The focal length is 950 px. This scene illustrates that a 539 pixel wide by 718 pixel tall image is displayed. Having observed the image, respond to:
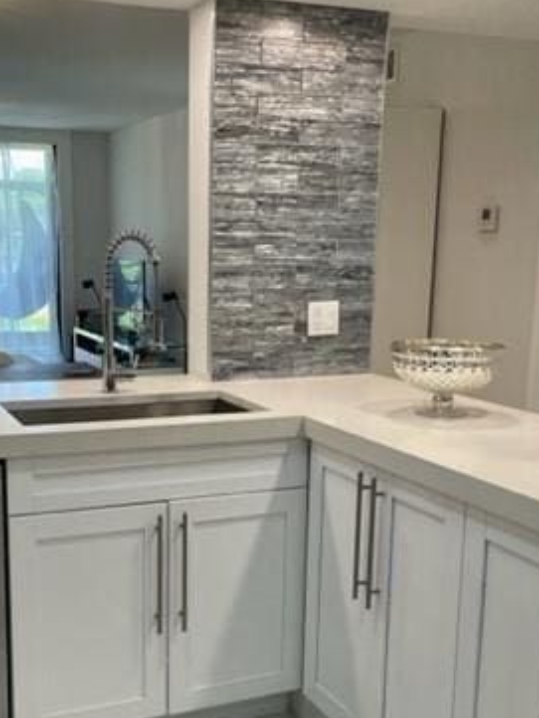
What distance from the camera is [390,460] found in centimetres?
201

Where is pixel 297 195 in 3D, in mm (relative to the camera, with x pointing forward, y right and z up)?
(2919, 80, 481)

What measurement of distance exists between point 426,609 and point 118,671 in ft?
2.65

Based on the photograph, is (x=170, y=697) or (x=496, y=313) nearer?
(x=170, y=697)

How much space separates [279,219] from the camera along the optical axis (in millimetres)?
2901

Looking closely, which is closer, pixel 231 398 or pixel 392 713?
pixel 392 713

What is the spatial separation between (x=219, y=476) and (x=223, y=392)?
0.43m

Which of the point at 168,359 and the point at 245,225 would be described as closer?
the point at 245,225

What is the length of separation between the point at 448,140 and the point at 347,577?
2.67 meters

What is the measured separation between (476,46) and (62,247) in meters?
5.85

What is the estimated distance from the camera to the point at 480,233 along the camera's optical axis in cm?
417

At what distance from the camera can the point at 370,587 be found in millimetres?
2107

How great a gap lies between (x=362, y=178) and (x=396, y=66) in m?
1.69

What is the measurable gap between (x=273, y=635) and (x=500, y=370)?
1984 mm

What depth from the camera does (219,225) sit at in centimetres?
283

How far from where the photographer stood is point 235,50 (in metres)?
2.79

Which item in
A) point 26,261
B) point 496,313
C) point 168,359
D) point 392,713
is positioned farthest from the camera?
point 26,261

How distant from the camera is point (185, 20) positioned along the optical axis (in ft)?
14.9

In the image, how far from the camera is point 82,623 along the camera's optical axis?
2193 millimetres

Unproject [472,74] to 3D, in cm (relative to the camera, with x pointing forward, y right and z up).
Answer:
(421, 85, 118)

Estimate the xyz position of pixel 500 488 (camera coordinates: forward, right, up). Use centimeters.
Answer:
(168, 41, -23)

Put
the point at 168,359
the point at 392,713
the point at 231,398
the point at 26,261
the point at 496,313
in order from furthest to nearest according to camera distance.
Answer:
the point at 26,261, the point at 168,359, the point at 496,313, the point at 231,398, the point at 392,713

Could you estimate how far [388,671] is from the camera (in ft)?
6.74
